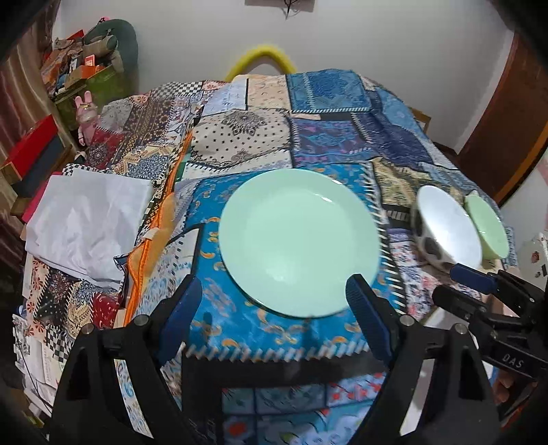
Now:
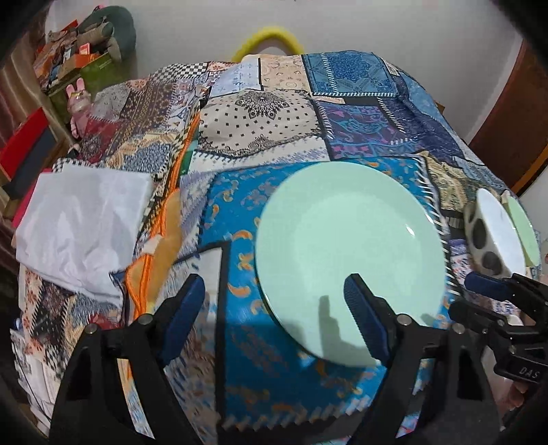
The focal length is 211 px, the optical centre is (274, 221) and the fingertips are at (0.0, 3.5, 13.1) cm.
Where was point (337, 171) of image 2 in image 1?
[287, 176]
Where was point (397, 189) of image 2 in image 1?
[338, 188]
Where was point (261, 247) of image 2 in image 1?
[222, 227]
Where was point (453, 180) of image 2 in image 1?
[398, 180]
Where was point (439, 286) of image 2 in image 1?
[373, 265]
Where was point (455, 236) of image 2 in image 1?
[396, 226]
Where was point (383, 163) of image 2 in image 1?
[330, 168]
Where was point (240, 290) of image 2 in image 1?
[208, 254]
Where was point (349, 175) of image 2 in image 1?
[296, 178]
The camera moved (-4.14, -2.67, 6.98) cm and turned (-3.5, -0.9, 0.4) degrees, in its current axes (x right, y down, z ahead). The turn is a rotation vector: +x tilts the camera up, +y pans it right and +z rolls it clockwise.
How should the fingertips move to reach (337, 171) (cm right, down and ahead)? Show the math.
Match in image 1: (287, 176)
Lens distortion: too large to triangulate
Depth by eye ≈ 19.4 cm
Right of the camera ≈ 6.1 cm
Down from the camera ≈ -4.8 cm
From the fingertips = (right, down, depth) - fingertips = (6.1, -4.8, 19.4) - (0.0, 3.5, 13.1) = (6.1, -8.3, 6.3) cm
Is that point where the fingertips would close? no
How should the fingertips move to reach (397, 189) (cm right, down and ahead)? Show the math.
Match in image 1: (338, 188)
Lens distortion: too large to triangulate
Depth by eye ≈ 19.3 cm
Right of the camera ≈ 12.9 cm
Down from the camera ≈ -3.4 cm
From the fingertips = (right, down, depth) - fingertips = (12.9, -3.4, 19.3) - (0.0, 3.5, 13.1) = (12.9, -6.9, 6.2) cm
Is that point where the fingertips would close? no
